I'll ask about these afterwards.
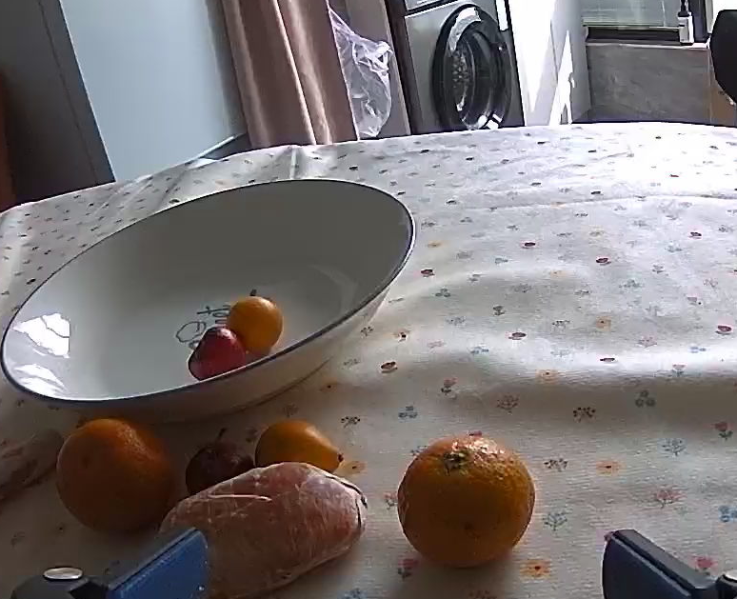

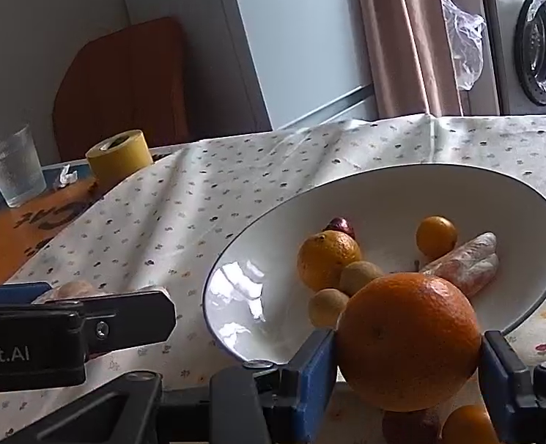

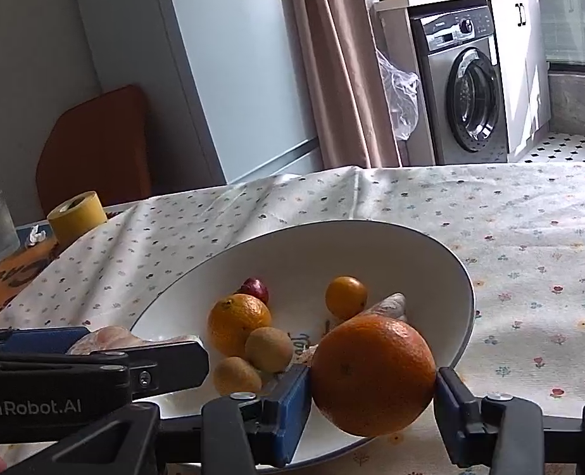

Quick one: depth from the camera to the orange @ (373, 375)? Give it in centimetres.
13
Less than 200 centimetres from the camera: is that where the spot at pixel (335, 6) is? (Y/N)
Y
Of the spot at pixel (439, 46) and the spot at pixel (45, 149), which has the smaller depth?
spot at pixel (45, 149)
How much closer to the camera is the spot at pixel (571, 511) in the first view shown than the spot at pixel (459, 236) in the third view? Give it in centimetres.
14
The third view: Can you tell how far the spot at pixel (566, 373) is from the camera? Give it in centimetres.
20
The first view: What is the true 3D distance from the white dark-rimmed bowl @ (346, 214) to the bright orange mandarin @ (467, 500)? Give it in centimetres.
21
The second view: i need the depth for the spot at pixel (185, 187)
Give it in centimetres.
55
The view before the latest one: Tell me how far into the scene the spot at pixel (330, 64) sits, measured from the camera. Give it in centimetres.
122
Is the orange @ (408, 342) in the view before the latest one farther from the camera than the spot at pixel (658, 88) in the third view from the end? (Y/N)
N
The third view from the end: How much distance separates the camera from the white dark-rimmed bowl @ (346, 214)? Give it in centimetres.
37
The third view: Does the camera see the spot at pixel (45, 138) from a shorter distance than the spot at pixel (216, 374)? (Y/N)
N
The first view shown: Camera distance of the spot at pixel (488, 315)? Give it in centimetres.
32
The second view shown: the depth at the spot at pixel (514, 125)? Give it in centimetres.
48
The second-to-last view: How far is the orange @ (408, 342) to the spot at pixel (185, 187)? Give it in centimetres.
45
